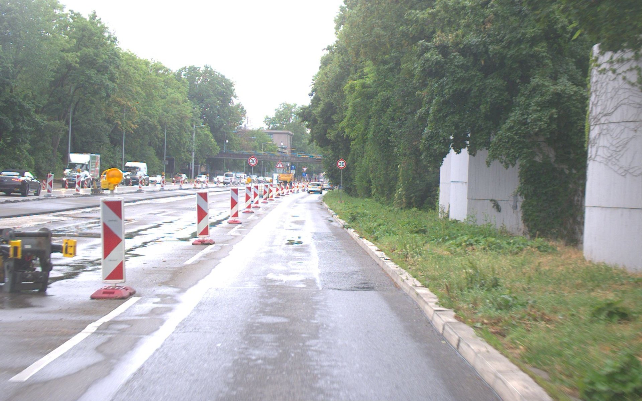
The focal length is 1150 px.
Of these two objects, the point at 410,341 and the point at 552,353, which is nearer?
the point at 552,353

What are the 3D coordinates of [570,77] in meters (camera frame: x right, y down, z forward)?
(6.01, -2.82, 27.32)

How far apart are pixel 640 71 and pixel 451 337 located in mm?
10281

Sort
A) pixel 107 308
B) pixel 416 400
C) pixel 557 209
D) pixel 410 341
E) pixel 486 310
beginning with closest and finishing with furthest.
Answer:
pixel 416 400 → pixel 410 341 → pixel 486 310 → pixel 107 308 → pixel 557 209

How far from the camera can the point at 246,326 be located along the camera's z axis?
11917 millimetres

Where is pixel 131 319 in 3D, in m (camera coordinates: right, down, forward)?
(-2.01, 1.32, 12.28)

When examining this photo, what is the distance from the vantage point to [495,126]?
28275 mm

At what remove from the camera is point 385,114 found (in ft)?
183

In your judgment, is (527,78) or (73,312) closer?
(73,312)

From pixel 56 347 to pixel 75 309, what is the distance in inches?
119

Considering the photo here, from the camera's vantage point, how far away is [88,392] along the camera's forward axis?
26.9 ft

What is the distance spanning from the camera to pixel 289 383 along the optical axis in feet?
28.4

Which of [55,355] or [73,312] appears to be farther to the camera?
[73,312]

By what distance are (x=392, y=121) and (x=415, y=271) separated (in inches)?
1471

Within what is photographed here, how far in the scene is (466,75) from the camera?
92.6ft

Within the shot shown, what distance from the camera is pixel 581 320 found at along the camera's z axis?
36.5 ft

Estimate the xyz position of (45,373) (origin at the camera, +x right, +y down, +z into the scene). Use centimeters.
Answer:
(-214, 138, 898)

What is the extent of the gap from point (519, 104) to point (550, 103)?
2.03 meters

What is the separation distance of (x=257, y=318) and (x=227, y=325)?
2.62 ft

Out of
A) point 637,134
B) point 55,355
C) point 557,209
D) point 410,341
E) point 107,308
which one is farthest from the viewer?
point 557,209

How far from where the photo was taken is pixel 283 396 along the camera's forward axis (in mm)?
8190

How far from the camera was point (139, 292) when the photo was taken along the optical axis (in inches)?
577

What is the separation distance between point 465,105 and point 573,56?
197 inches
